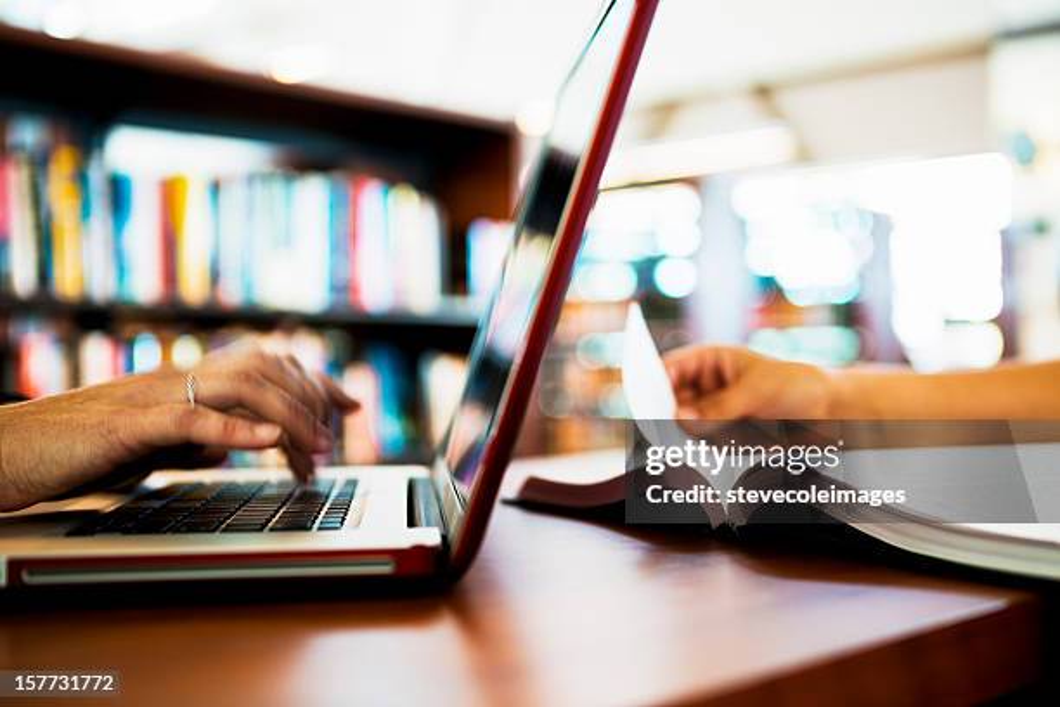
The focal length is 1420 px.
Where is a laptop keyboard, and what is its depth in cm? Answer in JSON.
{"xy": [227, 510], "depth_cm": 56.5}
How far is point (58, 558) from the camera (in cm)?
48.8
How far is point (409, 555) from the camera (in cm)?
48.8
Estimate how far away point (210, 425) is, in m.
0.558
